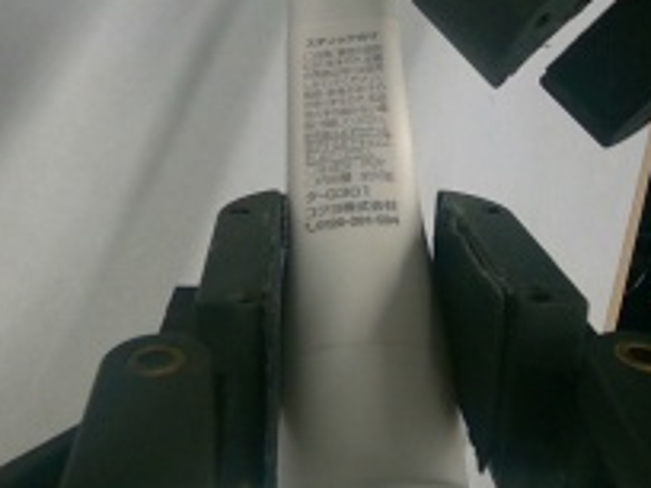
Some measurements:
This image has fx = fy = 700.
- Distance of the surface at (x=100, y=59) from the lens?
- About 15.6 cm.
- Is the surface at (x=413, y=438) further away from the camera than the surface at (x=416, y=84)? (Y/N)
- N.
- Estimate the distance between the camera and the tube seen at (x=349, y=148).
- About 8.9 cm.
- Need depth of the surface at (x=400, y=237) from the camera.
- About 8.3 cm.
- For this image, is the camera closer to the surface at (x=633, y=30) or not, when compared with the surface at (x=397, y=288)? (Y/N)
- N.
